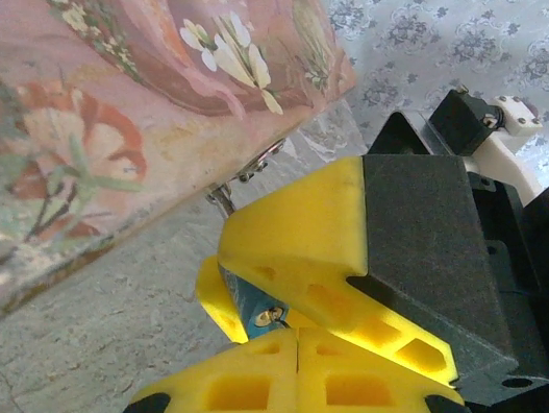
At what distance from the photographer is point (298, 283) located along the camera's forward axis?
0.091 metres

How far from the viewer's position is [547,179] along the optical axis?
19.83 inches

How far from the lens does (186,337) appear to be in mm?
175

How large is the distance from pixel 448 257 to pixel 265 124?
0.056 m

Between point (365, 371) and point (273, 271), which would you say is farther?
point (273, 271)

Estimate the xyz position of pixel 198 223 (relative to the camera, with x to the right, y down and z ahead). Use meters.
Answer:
(-0.038, 0.008, 0.205)

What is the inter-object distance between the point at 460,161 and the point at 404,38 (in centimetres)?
49.0

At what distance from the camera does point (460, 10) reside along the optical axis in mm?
498

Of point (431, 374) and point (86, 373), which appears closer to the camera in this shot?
point (431, 374)

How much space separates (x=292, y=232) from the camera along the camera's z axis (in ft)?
0.299

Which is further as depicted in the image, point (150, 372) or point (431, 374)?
point (150, 372)

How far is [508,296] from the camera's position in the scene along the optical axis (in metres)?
0.094

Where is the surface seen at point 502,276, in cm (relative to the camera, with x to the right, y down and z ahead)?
(5.5, 1.7, 9.7)

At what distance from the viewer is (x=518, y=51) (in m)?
0.483

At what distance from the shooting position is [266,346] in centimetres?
8.2

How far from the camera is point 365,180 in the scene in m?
0.097

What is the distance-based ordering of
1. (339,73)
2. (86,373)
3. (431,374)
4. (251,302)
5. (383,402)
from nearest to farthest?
(383,402) → (431,374) → (251,302) → (86,373) → (339,73)

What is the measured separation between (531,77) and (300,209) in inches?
20.60

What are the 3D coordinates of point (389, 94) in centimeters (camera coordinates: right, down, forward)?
(16.0, -15.6, 56.0)

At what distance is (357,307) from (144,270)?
0.351ft

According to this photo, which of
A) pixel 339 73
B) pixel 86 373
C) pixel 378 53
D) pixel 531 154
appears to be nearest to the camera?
pixel 86 373

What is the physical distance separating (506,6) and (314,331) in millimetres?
548

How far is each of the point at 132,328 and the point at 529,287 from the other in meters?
0.132
